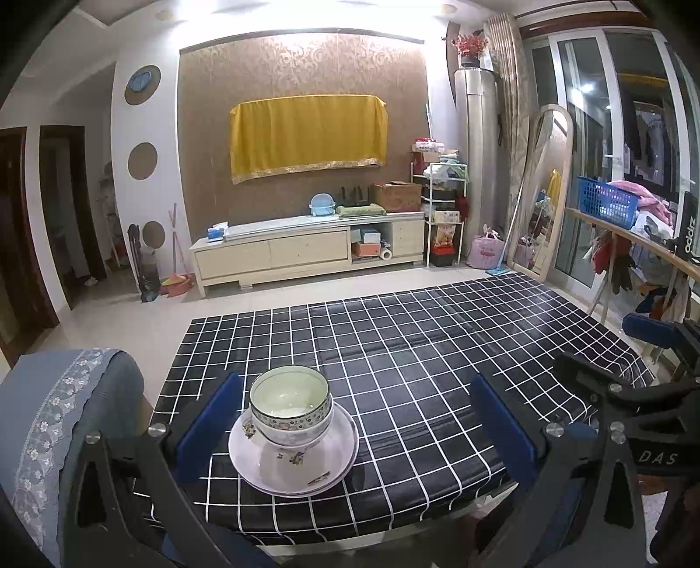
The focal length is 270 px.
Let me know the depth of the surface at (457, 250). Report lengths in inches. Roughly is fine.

85 in

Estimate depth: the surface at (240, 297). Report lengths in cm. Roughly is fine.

179 cm

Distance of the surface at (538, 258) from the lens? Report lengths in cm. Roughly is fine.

213 cm

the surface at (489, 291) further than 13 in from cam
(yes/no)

yes

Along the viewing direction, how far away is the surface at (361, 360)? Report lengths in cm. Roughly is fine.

56 cm

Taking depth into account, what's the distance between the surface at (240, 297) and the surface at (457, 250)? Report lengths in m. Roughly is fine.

1.77 m

